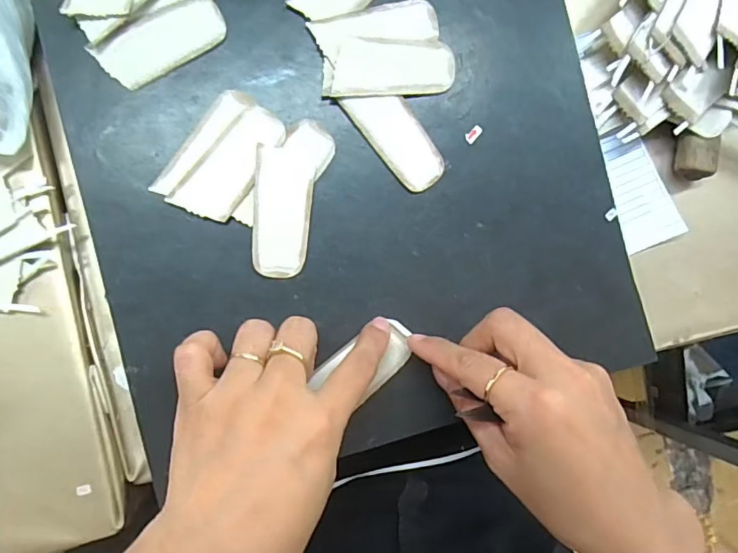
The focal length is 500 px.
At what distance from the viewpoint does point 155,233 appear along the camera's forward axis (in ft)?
0.909

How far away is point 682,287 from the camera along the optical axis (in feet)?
1.109

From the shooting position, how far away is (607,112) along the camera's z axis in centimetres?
31.8

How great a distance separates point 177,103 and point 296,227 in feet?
0.316

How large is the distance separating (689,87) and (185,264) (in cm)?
32.0

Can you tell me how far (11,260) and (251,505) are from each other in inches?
7.78

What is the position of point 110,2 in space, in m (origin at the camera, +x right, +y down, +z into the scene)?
(-0.138, -0.146, 0.268)

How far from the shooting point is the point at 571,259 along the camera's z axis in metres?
0.306

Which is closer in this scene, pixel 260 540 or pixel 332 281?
pixel 260 540

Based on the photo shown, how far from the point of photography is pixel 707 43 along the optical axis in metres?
0.292

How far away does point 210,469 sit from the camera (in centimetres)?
21.2

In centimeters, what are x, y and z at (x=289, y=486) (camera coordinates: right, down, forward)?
(-3.3, 8.8, 21.1)

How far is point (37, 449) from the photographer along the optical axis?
0.283 m

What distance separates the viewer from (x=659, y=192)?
1.075ft

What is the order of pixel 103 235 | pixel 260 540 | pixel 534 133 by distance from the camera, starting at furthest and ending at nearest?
1. pixel 534 133
2. pixel 103 235
3. pixel 260 540

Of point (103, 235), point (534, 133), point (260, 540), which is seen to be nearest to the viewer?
point (260, 540)

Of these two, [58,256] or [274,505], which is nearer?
[274,505]

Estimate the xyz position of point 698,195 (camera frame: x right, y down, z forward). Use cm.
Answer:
(22.2, -5.5, 33.9)

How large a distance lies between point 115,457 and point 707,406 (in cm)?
95.3

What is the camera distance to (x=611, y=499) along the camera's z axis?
21.9 cm

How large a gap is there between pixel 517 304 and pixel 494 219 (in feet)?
0.174

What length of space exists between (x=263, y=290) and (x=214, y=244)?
0.037 m

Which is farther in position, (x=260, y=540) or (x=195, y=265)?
(x=195, y=265)
